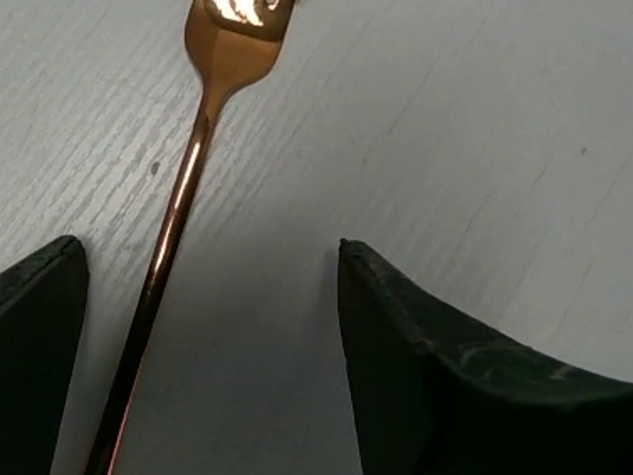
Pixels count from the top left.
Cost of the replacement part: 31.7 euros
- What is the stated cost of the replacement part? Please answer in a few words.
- 31.7 euros
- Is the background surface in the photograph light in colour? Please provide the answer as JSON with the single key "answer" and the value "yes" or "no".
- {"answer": "yes"}
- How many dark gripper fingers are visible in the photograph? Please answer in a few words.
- Two gripper fingers.
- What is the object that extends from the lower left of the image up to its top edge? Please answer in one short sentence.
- The object is a copper-coloured fork.
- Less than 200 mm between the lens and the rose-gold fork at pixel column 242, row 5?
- Yes.
